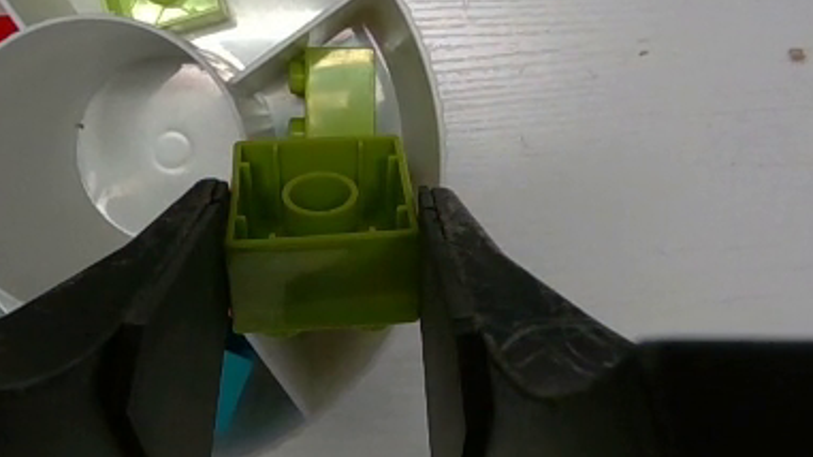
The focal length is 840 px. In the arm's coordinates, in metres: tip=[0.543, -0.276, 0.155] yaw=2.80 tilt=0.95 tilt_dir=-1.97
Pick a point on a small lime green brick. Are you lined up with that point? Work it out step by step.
Small lime green brick: at (323, 242)
Spot straight below the gripper: (327, 204)
Error right in the picture ~ -0.001 m
Error up in the picture ~ -0.005 m
Picture right, in the arm's axes = (cos(yaw), sin(yaw)) = (cos(2.80), sin(2.80)) = (-0.942, 0.335)
Picture up, in the arm's axes = (-sin(yaw), cos(yaw)) = (-0.335, -0.942)
Move = error right * picture right + error up * picture up = -0.001 * (-0.942, 0.335) + (-0.005) * (-0.335, -0.942) = (0.003, 0.004) m
Goal = tip + move = (0.543, -0.276) + (0.003, 0.004) = (0.546, -0.272) m
Distance to move = sqrt(0.003**2 + 0.004**2) = 0.005 m
Lined up (within 0.02 m)? 0.005 < 0.02, so yes
